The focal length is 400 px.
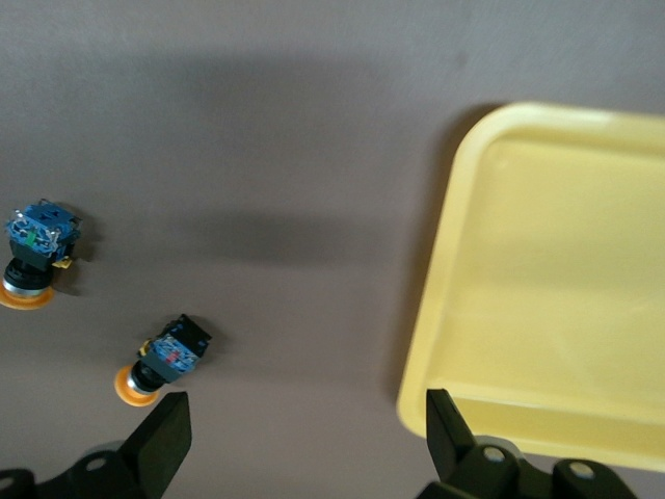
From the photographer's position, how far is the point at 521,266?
0.29m

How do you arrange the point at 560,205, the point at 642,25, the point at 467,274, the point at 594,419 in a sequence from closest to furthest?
the point at 642,25 < the point at 560,205 < the point at 467,274 < the point at 594,419

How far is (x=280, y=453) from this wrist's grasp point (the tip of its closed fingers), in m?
0.27

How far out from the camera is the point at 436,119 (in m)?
0.25

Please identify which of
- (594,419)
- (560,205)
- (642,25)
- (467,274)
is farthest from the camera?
(594,419)

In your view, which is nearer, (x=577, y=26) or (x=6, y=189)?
(x=577, y=26)

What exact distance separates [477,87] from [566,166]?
80 millimetres

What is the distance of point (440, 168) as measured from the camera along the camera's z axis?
26.6cm

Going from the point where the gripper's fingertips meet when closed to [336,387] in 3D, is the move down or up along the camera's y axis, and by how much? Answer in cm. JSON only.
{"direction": "down", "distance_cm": 5.9}

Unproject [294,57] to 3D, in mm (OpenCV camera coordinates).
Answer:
(-25, -119, 246)

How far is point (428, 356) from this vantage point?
30.0 cm

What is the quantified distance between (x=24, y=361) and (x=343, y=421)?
0.30 metres

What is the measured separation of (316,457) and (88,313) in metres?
0.25

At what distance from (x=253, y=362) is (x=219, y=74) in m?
0.23

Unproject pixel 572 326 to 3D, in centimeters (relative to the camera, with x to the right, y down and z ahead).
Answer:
(18.3, 5.9, 30.9)

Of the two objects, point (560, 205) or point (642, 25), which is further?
point (560, 205)

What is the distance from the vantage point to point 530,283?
296 millimetres

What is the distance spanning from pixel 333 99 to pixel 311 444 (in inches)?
12.14

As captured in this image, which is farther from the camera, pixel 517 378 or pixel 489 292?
pixel 517 378

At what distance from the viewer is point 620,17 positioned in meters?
0.22

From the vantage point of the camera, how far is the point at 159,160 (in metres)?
0.28

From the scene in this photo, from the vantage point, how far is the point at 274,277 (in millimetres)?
310

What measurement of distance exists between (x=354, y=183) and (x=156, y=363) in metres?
0.21

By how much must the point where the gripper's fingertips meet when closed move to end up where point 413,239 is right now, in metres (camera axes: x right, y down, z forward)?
(0.067, -0.068, 0.124)

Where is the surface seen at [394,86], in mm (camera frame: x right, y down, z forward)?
(37, -102, 248)

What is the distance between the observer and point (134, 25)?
0.805 ft

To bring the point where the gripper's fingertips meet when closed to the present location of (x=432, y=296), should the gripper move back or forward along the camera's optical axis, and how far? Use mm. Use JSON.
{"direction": "forward", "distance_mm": 114}
